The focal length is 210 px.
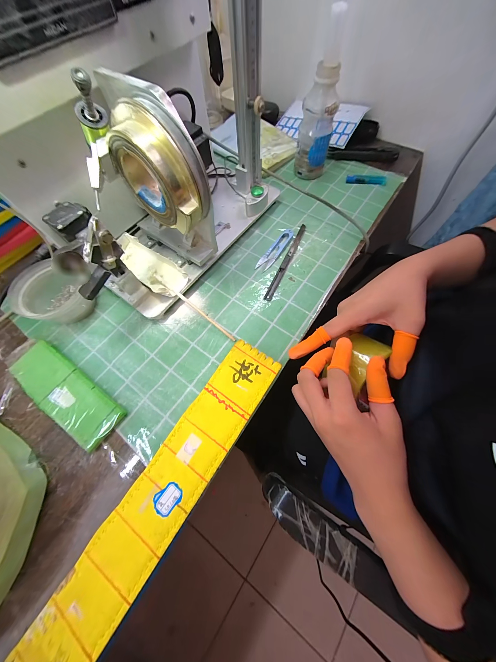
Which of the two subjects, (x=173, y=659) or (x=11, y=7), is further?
(x=173, y=659)

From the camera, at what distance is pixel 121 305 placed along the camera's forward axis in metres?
0.347

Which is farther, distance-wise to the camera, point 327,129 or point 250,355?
point 327,129

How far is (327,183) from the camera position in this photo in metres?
0.451

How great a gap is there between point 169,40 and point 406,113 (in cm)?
49.1

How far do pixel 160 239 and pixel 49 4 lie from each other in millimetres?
214

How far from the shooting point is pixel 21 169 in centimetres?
24.8

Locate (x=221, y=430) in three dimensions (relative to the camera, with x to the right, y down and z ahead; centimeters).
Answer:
(-3.0, 11.5, 24.8)

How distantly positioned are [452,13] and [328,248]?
42.6 cm

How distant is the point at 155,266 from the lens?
35.1cm

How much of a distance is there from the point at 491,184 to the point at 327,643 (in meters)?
1.270

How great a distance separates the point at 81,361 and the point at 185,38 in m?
0.457

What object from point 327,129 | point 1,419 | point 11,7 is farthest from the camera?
point 327,129

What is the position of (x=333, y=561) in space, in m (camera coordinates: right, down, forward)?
(0.098, 0.265, 0.246)

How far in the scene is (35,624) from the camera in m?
0.189

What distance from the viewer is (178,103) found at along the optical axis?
13.00 inches

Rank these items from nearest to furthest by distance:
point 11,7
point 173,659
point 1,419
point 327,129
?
point 11,7, point 1,419, point 327,129, point 173,659

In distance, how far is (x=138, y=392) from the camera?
29.0cm

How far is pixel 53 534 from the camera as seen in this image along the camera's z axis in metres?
0.234

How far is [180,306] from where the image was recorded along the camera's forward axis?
0.344 m

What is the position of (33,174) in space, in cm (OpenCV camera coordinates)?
(-25.8, -18.9, 25.8)

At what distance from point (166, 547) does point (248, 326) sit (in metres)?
0.258

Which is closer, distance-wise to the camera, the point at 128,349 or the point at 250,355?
the point at 250,355
